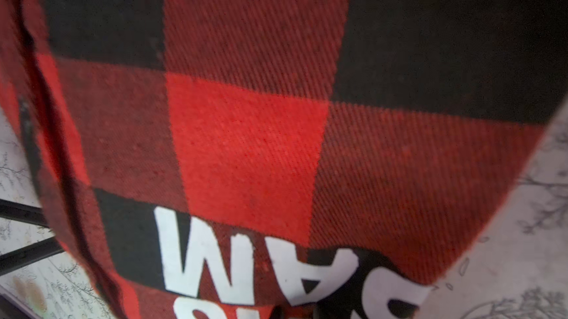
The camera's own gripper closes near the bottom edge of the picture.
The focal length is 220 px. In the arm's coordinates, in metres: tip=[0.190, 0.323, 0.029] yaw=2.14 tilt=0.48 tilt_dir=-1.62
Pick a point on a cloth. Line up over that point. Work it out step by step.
Cloth: at (271, 151)
Where the gripper would land: (297, 318)
Error right in the image ≈ 0.001 m
Error up in the image ≈ 0.067 m
Image right, in the arm's axes = (cos(yaw), sin(yaw)) = (cos(2.14), sin(2.14)) = (-0.539, 0.842)
Image up, in the arm's axes = (-sin(yaw), cos(yaw)) = (-0.842, -0.539)
Move = error right × image right + error up × image up = 0.001 × (-0.539, 0.842) + 0.067 × (-0.842, -0.539) = (-0.057, -0.035) m
Target = tip + move = (0.190, 0.323) + (-0.057, -0.035) = (0.133, 0.288) m
Length of the move = √((-0.057)² + (-0.035)²) = 0.067 m
Lined up to begin with (within 0.02 m)? 0.067 ≥ 0.02, so no
